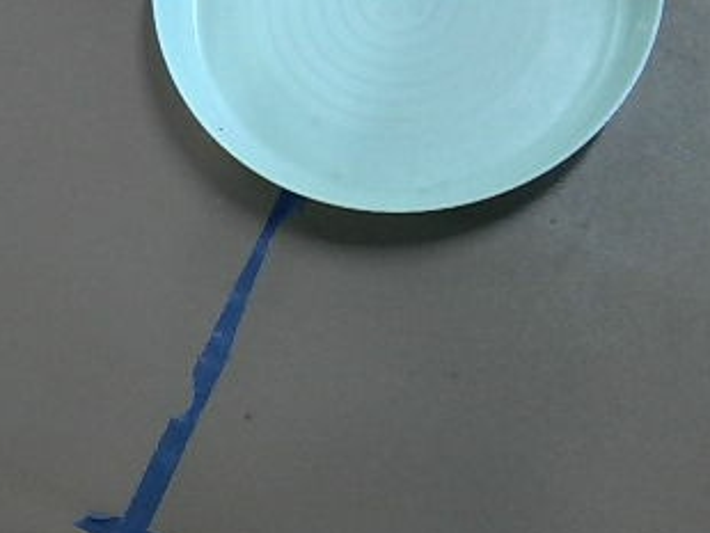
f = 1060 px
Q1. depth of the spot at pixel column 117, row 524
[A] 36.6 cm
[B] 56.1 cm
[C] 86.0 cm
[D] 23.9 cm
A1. A

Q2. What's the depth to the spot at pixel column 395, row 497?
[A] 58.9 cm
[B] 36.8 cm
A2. B

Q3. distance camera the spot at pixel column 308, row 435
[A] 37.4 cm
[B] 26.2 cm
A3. A

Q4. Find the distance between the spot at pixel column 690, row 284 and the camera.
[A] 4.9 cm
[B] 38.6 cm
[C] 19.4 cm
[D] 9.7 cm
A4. B

